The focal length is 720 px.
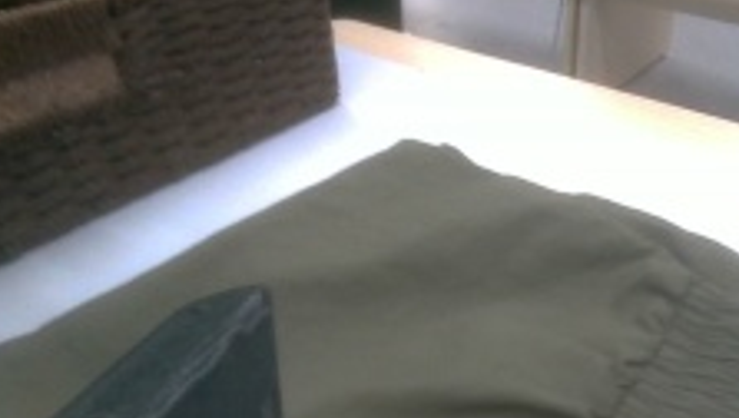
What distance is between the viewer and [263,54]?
0.475 m

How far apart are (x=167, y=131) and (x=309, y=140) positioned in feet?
0.295

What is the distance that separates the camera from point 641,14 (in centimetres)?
203.9

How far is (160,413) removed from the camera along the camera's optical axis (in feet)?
0.230

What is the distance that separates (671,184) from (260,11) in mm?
267

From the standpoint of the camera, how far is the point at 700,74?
6.966 feet

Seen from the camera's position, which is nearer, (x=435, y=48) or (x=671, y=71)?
(x=435, y=48)

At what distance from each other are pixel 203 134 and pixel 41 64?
10.1cm

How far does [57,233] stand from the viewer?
418 mm

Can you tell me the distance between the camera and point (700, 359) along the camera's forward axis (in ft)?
0.832

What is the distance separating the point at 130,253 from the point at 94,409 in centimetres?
34.3

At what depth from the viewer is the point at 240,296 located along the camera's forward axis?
94 mm

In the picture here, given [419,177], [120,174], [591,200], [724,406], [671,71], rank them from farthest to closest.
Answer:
[671,71], [120,174], [419,177], [591,200], [724,406]

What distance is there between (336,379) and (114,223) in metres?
0.197

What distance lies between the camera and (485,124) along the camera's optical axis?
0.490 m

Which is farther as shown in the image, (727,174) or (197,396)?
(727,174)

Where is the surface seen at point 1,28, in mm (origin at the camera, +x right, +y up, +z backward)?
(-163, 80, -365)

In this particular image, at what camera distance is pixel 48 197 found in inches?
16.10

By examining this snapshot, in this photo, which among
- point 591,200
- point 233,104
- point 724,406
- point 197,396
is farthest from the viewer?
point 233,104

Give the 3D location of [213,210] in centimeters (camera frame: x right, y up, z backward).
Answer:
(-8.5, -0.2, -42.8)

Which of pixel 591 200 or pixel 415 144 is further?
pixel 415 144

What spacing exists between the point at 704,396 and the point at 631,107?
0.343 metres

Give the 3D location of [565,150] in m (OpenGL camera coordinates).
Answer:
(0.125, 0.037, -0.451)
